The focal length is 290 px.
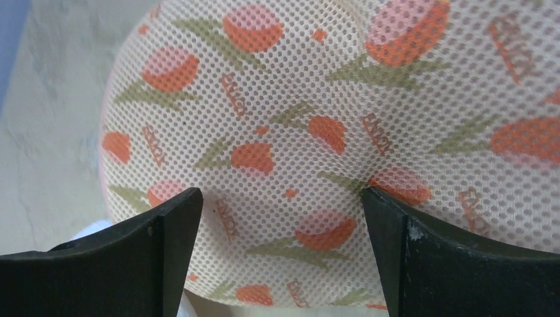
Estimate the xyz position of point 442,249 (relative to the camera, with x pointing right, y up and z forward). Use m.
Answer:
(0.042, -0.023, 0.076)

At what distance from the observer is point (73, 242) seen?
0.08 meters

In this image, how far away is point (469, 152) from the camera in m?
0.11

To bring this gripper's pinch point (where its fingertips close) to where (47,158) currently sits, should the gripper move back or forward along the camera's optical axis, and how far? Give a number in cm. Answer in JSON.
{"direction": "forward", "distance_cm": 16.9}

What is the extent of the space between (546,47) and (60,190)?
398 mm

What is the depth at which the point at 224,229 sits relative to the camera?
0.15 metres

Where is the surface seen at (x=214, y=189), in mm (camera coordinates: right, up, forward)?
(-37, -14, 150)

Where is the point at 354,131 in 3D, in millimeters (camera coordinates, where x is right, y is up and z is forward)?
(31, 14, 128)

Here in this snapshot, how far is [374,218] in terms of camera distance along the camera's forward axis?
0.13 m

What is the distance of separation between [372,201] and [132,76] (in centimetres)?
14.1

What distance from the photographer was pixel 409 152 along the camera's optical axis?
0.402 feet

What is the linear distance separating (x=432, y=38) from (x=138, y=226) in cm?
12.7

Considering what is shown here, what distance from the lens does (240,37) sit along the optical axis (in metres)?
0.14

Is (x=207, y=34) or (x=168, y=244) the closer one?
(x=168, y=244)

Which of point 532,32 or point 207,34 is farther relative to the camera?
point 207,34

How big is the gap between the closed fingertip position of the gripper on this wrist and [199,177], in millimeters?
45

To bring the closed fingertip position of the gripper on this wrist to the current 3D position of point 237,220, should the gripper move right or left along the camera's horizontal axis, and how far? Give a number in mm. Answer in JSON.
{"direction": "left", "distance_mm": 24}

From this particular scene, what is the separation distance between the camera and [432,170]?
119mm

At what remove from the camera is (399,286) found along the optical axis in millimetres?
104

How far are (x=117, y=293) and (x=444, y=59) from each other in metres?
0.14

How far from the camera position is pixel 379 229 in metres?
0.12

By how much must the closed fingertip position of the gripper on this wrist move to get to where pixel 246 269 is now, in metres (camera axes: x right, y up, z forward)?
(-0.019, -0.042, 0.003)

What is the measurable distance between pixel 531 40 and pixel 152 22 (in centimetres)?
16.6

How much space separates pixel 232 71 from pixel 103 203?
212 mm

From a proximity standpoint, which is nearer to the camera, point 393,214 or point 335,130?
point 393,214
